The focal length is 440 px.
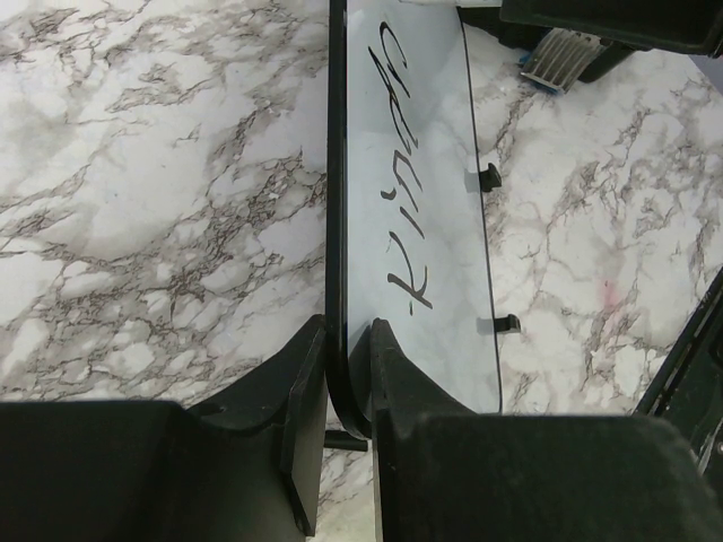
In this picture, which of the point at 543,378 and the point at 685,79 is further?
the point at 685,79

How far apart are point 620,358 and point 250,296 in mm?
388

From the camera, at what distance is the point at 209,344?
0.345 meters

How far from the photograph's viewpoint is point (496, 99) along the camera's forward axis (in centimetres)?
50.5

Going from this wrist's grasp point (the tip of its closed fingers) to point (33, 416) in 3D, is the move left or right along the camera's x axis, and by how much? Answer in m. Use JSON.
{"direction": "left", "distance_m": 0.019}

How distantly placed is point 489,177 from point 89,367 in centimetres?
38.2

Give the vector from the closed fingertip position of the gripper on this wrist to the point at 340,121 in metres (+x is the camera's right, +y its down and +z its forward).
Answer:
(-0.002, -0.072, 0.003)

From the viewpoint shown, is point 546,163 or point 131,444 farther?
point 546,163

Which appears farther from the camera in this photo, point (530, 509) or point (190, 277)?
point (190, 277)

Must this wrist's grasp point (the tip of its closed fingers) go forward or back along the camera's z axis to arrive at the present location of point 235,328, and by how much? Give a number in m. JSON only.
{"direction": "forward", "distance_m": 0.205}

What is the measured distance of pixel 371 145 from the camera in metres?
0.175

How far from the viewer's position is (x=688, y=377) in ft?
1.609

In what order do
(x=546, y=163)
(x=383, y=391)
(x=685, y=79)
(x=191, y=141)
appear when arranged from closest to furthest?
(x=383, y=391), (x=191, y=141), (x=546, y=163), (x=685, y=79)

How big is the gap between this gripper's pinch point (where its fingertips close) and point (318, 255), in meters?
0.247

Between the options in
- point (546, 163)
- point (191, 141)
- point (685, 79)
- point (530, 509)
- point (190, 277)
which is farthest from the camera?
point (685, 79)

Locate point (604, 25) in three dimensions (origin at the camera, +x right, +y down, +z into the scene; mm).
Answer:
(97, -101, 176)

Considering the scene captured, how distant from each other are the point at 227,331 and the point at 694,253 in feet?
1.831

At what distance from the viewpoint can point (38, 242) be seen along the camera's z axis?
32.6 cm

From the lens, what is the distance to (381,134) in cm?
18.8

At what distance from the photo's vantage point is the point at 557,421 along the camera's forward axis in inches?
1.32

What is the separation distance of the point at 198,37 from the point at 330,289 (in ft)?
1.260

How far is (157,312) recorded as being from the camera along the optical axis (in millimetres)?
339

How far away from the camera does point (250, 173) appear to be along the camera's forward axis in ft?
1.283

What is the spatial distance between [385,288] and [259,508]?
0.356 feet

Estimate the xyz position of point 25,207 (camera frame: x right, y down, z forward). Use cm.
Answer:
(-25.6, -5.2, 33.0)

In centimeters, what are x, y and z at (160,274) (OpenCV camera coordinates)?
(-16.0, -0.1, 34.7)

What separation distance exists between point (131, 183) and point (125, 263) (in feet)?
0.223
